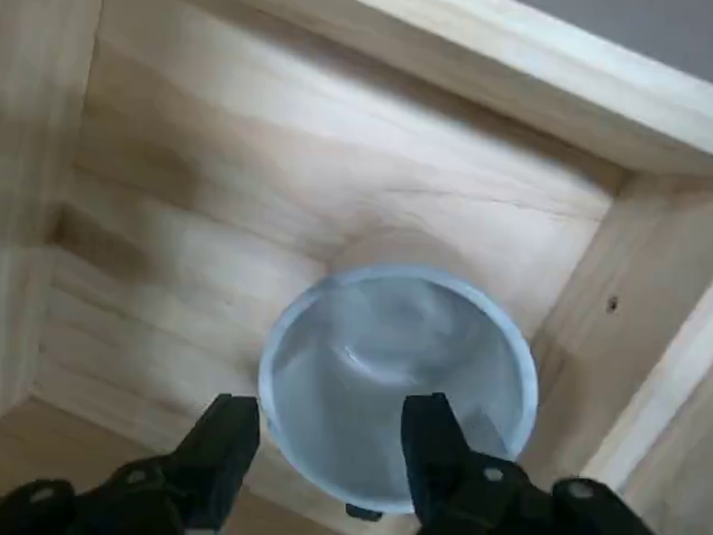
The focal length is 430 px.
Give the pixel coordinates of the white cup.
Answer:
(396, 380)

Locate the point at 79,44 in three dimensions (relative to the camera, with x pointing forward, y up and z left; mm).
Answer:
(205, 110, 135)

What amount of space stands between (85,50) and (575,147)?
24.0 cm

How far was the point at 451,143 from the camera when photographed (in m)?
0.205

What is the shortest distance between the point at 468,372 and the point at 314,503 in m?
0.145

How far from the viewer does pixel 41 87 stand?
19.7 centimetres

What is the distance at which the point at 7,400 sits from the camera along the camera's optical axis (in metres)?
0.258

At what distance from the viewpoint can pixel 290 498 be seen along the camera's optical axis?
274 millimetres

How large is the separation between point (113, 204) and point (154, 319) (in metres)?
0.068

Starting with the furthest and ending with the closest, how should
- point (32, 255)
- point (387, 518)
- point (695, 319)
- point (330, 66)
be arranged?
point (387, 518), point (32, 255), point (330, 66), point (695, 319)

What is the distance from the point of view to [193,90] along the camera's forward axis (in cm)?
21.3

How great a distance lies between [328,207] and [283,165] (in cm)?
3.1

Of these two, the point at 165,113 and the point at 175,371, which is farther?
the point at 175,371

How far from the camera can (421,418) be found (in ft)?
0.422

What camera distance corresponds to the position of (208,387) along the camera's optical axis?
25.8 cm

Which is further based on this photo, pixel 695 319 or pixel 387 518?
pixel 387 518

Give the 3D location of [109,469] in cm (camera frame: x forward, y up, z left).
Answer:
(25.1, -11.6, 14.7)

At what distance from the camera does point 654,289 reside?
152 mm
